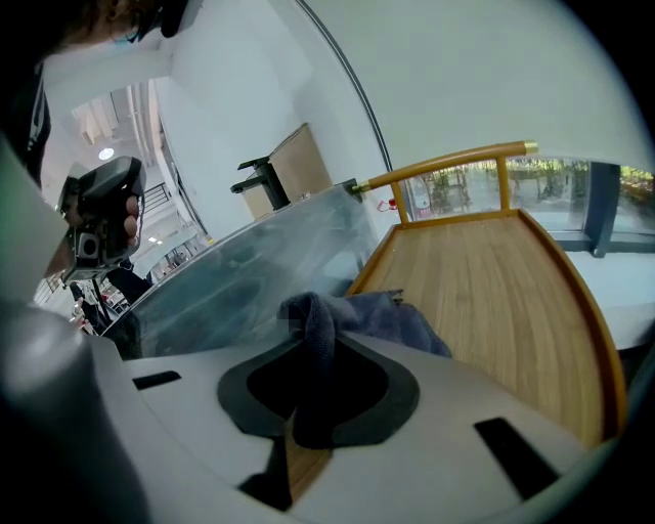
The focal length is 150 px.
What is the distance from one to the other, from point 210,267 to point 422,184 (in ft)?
3.403

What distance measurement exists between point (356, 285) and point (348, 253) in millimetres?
108

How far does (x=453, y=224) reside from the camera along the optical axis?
261 mm

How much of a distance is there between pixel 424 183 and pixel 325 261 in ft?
2.874

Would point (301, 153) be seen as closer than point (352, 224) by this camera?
No

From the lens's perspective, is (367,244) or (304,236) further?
(367,244)

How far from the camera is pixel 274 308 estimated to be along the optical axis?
0.201 m

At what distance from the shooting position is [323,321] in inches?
3.42

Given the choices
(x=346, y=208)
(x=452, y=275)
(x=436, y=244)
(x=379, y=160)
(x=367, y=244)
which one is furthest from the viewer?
(x=379, y=160)

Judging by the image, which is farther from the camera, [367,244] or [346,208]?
[367,244]

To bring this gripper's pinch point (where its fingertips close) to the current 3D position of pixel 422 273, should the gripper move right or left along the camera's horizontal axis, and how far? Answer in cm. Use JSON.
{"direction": "right", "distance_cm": 14.8}

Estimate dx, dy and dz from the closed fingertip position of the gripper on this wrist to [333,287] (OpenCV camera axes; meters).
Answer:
(0.023, 0.004, 0.182)

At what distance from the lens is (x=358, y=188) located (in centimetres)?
35.8

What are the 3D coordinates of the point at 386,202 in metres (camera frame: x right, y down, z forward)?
(0.206, -0.183, 0.480)

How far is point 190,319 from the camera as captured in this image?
12.6 centimetres

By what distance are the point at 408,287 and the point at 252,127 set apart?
2.510 feet

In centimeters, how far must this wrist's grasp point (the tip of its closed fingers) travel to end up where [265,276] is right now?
11.5

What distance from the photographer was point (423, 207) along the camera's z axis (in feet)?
2.718

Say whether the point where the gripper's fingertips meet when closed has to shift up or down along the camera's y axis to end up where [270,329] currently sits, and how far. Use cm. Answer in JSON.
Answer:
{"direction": "down", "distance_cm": 4.7}

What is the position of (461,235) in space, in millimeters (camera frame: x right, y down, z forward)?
(245, -38, 223)

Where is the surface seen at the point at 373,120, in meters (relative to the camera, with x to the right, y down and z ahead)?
(0.170, -0.480, 0.423)

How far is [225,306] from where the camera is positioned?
155 millimetres

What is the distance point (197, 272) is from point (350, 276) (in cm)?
27.2

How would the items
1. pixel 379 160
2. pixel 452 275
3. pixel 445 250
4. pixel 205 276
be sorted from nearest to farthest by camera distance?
pixel 205 276 < pixel 452 275 < pixel 445 250 < pixel 379 160

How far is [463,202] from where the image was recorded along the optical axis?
664mm

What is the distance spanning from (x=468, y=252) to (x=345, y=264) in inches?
8.68

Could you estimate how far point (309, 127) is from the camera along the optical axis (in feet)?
1.173
